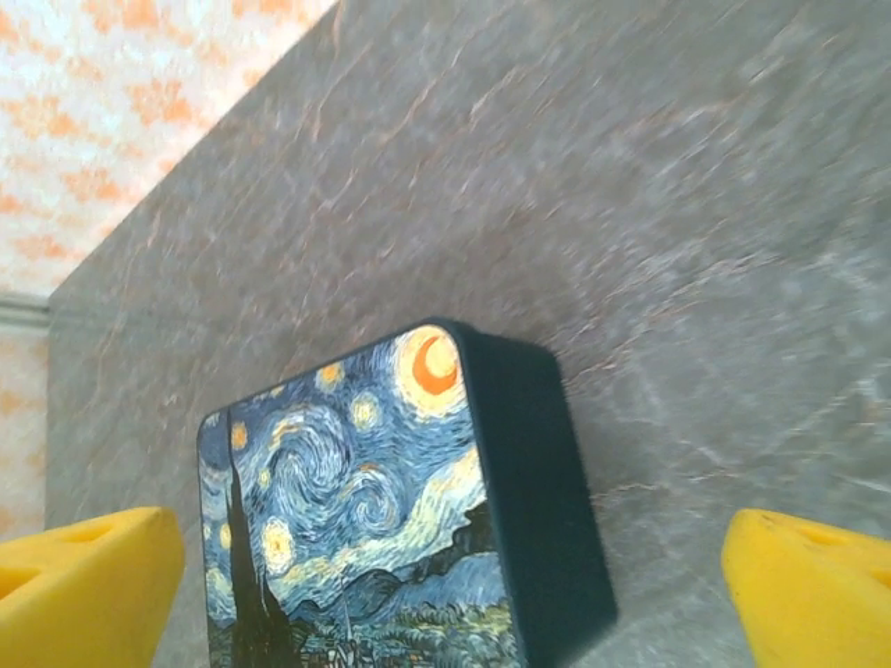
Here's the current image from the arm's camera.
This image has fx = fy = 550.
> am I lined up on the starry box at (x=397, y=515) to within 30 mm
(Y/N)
N
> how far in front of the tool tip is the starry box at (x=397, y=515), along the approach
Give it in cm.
7.5 cm
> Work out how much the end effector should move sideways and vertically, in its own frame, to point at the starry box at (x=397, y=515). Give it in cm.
1.9 cm left, then 7.0 cm down
